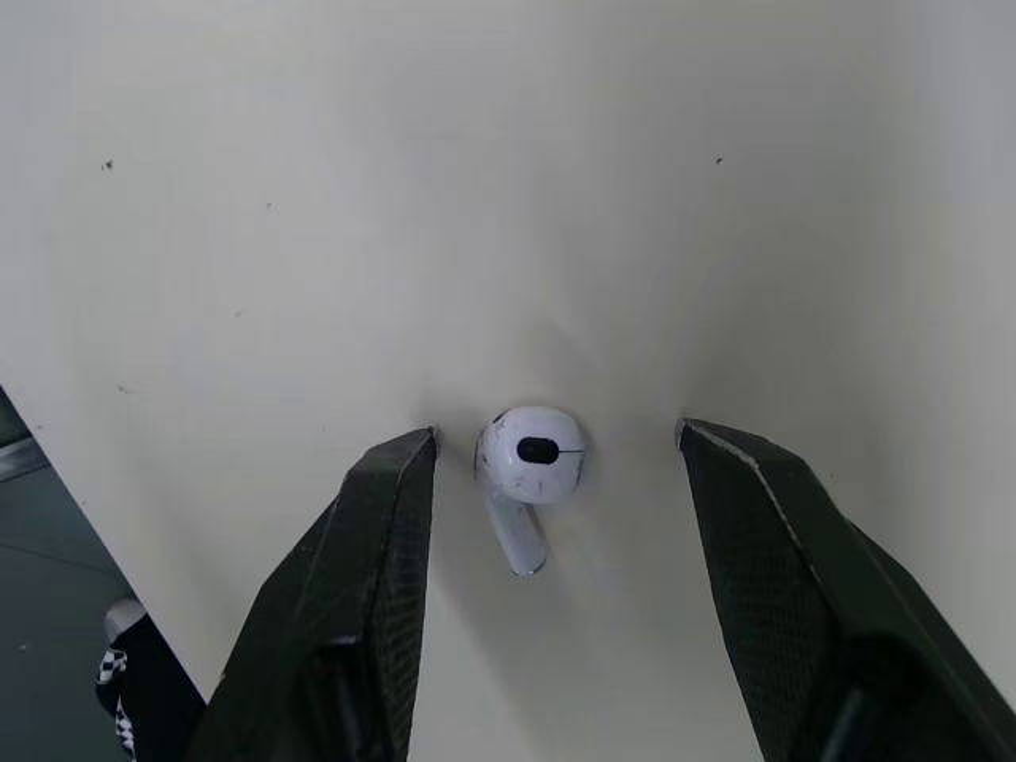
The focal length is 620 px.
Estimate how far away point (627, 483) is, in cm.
10.6
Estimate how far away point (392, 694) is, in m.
0.07
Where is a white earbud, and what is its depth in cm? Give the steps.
Pixel: (531, 451)
Endpoints: (474, 465), (559, 501)
Size in pixels = sqrt((559 - 474)^2 + (501 - 465)^2) = 92 px
Real size ≈ 1.6 cm
Distance = focal length * real size / size in pixels = 620 * 1.6 / 92 = 10.8 cm
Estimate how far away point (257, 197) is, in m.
0.10
